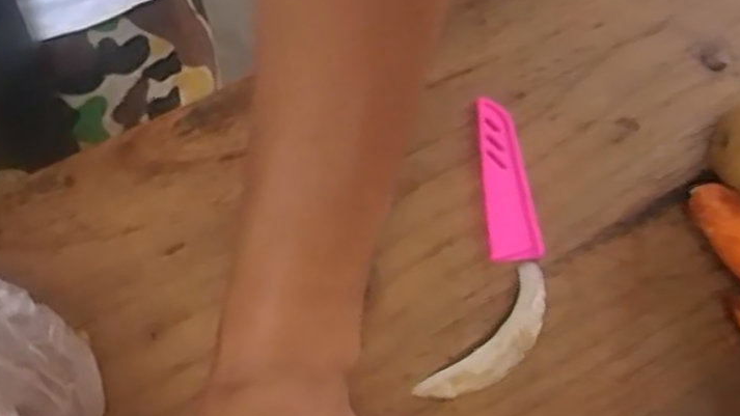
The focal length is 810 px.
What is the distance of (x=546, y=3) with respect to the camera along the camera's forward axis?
1.525 feet

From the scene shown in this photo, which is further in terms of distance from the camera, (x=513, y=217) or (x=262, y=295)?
(x=513, y=217)

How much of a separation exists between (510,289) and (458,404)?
0.191 feet

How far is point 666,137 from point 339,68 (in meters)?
0.23

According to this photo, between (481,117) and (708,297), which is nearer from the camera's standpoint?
(708,297)

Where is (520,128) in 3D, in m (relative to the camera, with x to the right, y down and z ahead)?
(0.077, -0.040, 0.414)

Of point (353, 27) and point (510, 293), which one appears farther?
point (510, 293)

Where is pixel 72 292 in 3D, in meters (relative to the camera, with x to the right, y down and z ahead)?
(-0.129, 0.037, 0.358)

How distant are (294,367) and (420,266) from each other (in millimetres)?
109

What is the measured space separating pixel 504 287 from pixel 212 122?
0.16m

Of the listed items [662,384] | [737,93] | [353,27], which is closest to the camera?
[353,27]

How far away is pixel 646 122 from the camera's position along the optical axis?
0.43 metres

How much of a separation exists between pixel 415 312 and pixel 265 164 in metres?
0.11

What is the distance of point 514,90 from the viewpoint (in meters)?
0.43

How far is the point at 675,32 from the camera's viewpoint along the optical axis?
1.528 ft

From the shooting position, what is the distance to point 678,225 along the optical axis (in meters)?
0.40

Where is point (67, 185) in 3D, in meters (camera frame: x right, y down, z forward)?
(-0.139, -0.010, 0.384)

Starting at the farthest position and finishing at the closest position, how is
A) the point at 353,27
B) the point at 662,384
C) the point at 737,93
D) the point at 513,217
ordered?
the point at 737,93
the point at 513,217
the point at 662,384
the point at 353,27

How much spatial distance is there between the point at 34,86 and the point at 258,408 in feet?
0.82

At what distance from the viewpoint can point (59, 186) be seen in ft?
1.26

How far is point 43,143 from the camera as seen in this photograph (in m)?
0.46

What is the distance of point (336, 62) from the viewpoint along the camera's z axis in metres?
0.27

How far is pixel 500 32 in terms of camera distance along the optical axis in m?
0.45
